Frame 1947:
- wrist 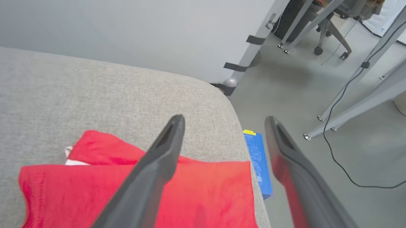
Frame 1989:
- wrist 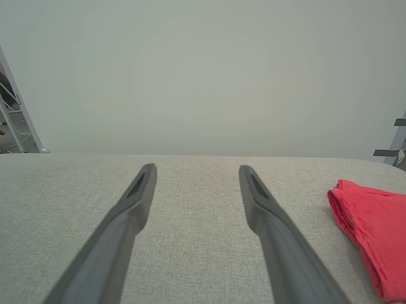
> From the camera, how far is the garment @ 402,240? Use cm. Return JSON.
{"result_cm": 21.3}
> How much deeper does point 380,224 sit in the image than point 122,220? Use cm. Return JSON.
{"result_cm": 15.9}
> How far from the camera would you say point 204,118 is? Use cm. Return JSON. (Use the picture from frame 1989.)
{"result_cm": 61.7}
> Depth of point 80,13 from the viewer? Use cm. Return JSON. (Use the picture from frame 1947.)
{"result_cm": 39.9}
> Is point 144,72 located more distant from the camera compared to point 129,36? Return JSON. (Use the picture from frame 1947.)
{"result": false}
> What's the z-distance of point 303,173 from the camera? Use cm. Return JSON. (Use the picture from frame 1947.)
{"result_cm": 7.4}
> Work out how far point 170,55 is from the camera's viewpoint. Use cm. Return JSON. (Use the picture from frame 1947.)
{"result_cm": 50.0}
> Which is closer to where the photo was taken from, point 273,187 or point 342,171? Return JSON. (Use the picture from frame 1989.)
{"result": "point 273,187"}
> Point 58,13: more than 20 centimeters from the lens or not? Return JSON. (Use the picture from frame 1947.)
{"result": true}
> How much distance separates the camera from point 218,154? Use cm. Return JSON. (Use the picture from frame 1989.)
{"result_cm": 66.7}
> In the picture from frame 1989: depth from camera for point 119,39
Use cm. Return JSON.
{"result_cm": 54.7}
